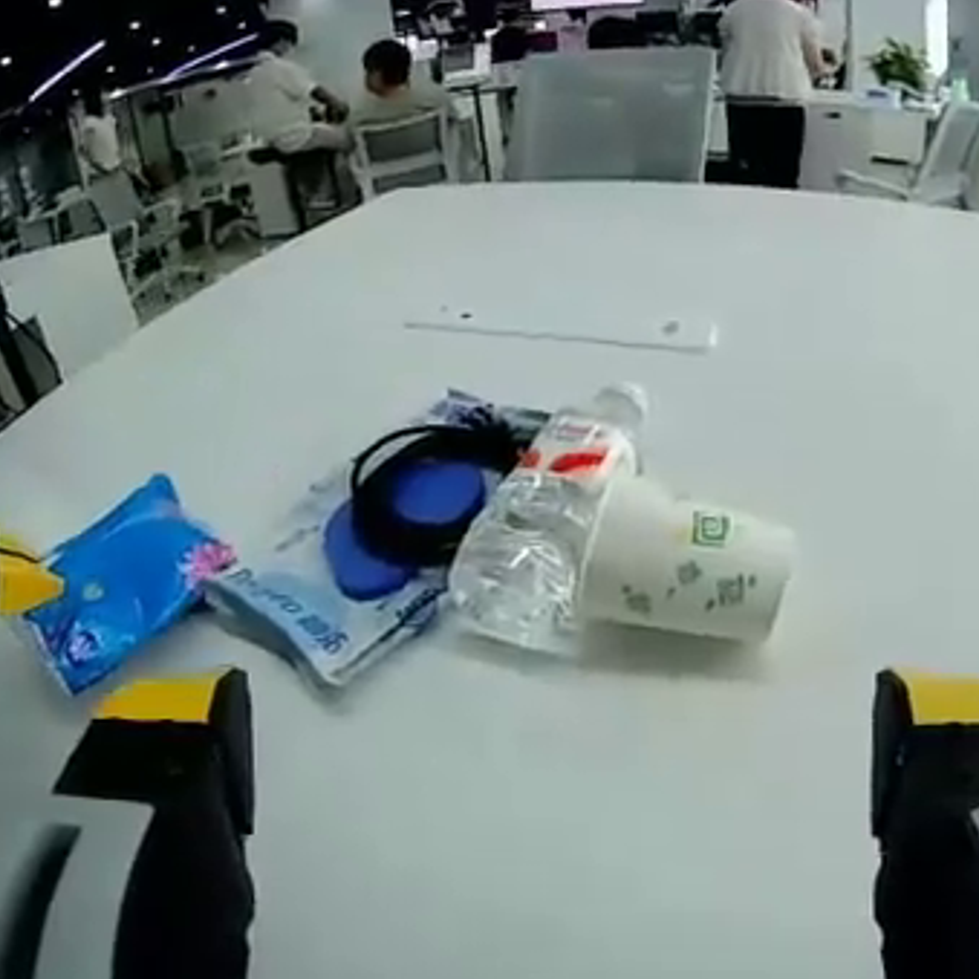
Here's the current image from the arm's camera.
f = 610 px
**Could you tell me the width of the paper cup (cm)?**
5.8 cm

